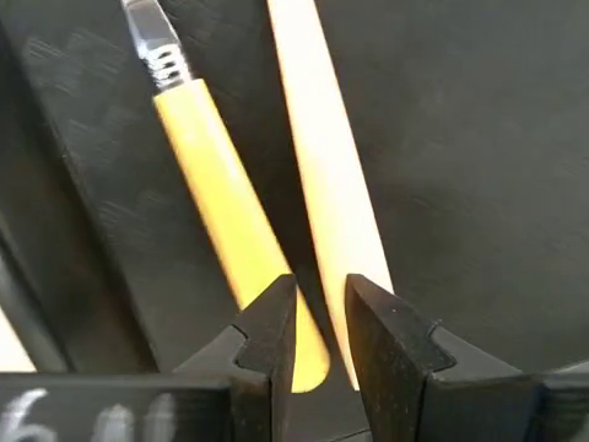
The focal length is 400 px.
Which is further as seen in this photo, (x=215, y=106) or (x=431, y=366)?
(x=215, y=106)

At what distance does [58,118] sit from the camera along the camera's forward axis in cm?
10.4

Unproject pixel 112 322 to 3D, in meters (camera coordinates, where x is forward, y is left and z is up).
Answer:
(0.113, 0.053, -0.029)

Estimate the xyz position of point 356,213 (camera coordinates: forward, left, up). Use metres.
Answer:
(0.107, -0.017, 0.002)

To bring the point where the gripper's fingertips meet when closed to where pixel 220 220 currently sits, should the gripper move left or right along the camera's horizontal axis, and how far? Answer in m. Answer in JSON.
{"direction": "left", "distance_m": 0.028}

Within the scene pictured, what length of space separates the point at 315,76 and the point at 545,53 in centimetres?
6.7

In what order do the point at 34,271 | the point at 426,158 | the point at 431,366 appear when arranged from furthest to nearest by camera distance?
1. the point at 426,158
2. the point at 34,271
3. the point at 431,366

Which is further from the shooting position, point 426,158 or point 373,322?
point 426,158

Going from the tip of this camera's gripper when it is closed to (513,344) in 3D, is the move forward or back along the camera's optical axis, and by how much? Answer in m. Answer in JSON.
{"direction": "forward", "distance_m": 0.029}

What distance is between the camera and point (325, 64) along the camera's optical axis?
10.1 centimetres

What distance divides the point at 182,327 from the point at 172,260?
0.022m

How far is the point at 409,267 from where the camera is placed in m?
0.126

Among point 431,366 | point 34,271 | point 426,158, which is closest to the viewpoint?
point 431,366

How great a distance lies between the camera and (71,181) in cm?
10.7

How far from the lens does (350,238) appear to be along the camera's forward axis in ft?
0.351

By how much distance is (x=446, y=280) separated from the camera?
12.9 centimetres

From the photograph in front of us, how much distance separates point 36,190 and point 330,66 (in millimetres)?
82

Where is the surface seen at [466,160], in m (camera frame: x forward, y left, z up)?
(0.118, -0.051, 0.018)

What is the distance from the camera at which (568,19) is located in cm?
11.0

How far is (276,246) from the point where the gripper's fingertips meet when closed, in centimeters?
1.9

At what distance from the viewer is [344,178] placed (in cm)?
10.5

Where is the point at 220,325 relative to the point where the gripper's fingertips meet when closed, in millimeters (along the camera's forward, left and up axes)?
(15, 32, -13)

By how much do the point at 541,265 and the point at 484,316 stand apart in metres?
0.025

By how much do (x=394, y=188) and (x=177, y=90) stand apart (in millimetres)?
66

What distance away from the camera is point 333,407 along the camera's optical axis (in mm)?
137

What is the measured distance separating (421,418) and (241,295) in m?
0.062

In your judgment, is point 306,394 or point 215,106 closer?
point 215,106
